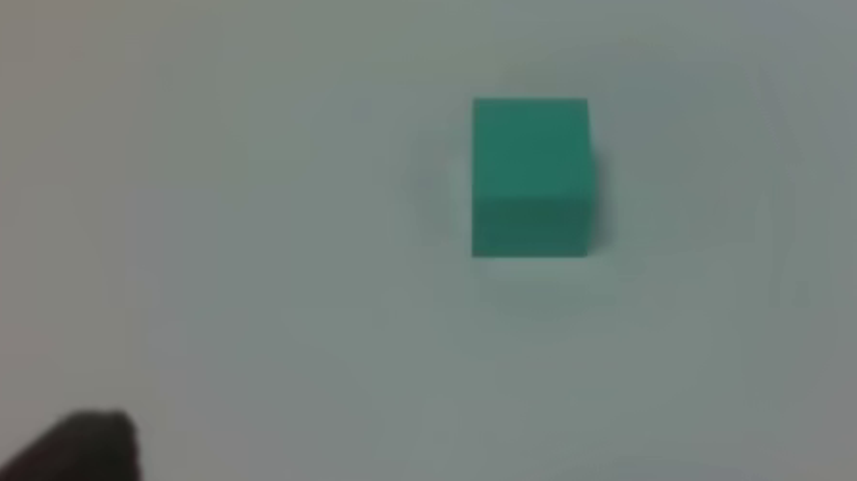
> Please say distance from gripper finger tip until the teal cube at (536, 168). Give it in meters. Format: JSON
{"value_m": 0.269}
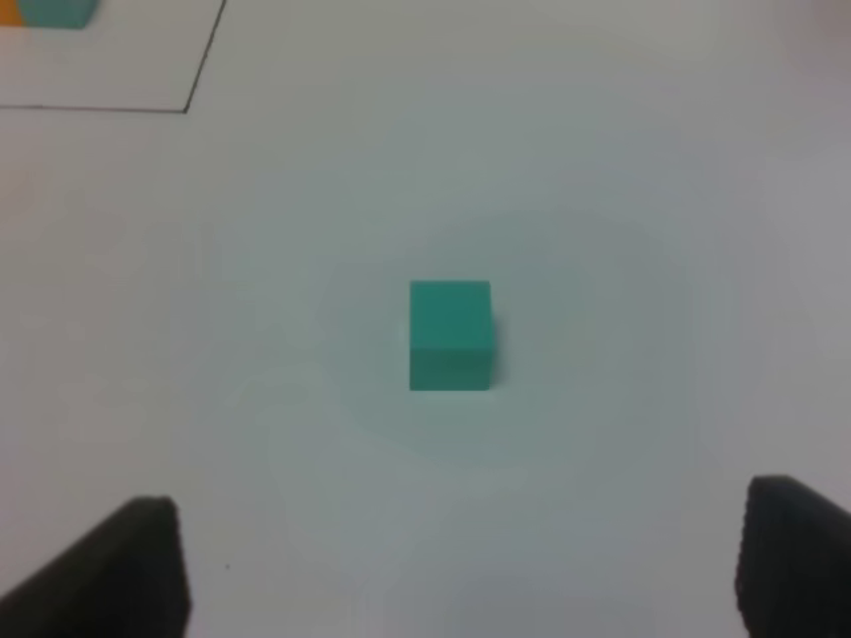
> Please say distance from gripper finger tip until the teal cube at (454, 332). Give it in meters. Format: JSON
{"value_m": 0.267}
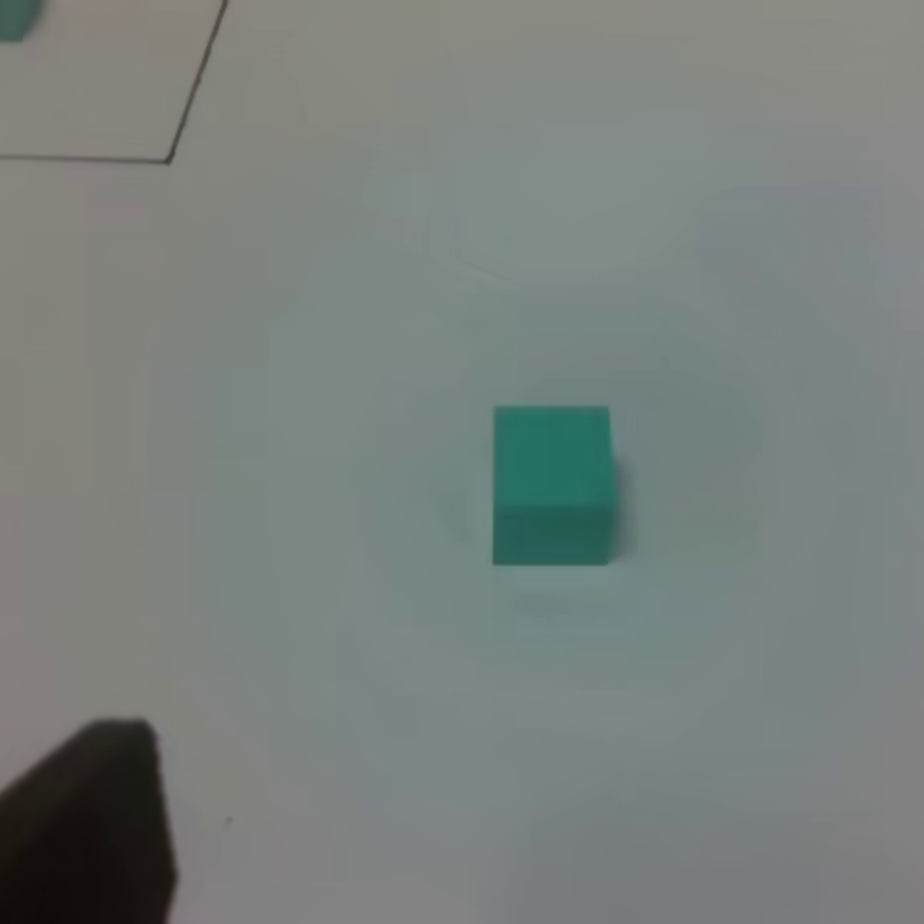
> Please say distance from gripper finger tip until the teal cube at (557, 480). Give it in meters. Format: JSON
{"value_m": 0.268}
